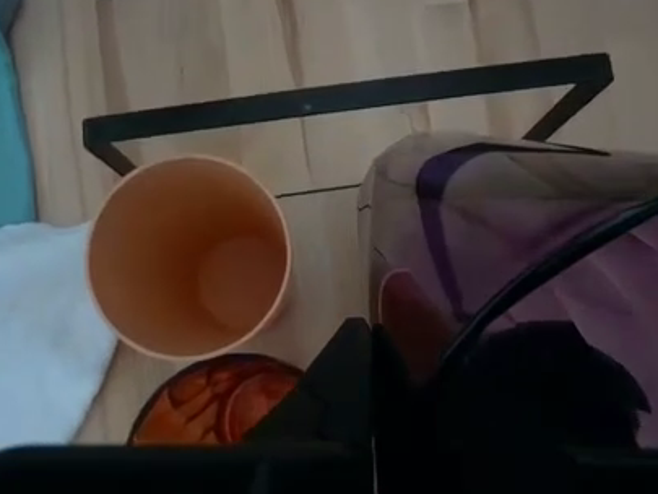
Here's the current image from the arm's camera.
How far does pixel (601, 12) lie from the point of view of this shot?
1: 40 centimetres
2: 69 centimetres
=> 1
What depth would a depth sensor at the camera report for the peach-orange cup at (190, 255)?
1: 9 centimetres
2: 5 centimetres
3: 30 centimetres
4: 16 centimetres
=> 3
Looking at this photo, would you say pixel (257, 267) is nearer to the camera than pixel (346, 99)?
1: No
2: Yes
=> 1
